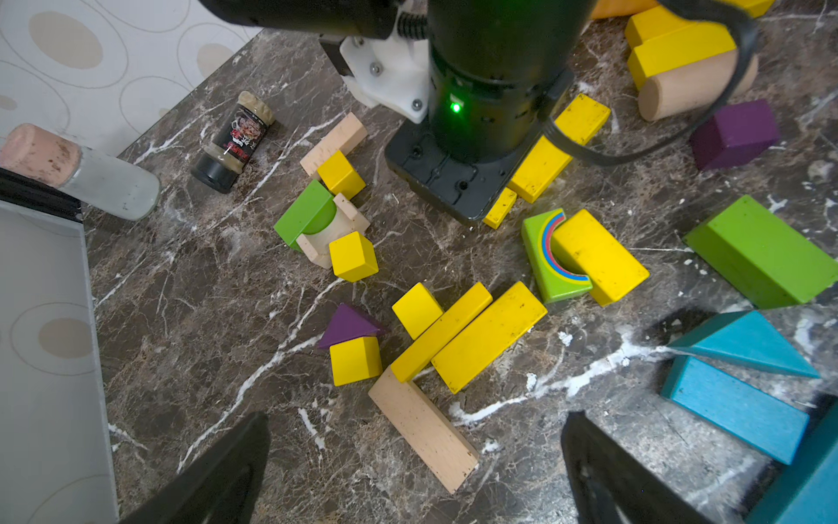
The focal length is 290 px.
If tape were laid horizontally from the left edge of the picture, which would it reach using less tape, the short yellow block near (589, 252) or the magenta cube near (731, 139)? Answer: The short yellow block
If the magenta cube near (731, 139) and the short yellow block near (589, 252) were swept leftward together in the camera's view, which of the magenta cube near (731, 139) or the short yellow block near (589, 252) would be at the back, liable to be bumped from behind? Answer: The magenta cube
